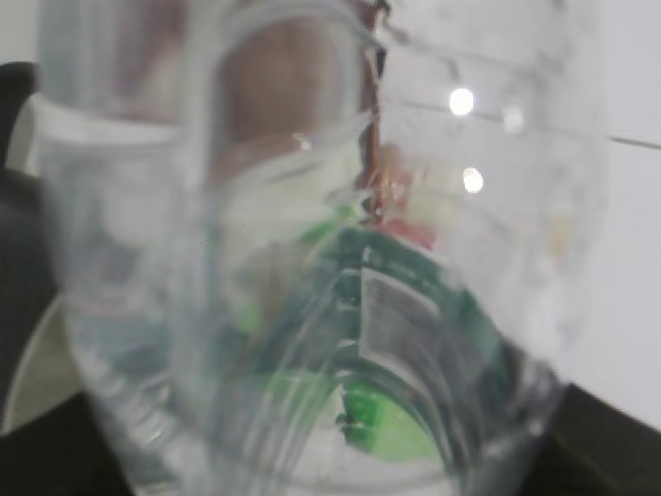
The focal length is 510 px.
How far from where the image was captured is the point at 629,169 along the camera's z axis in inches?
12.71
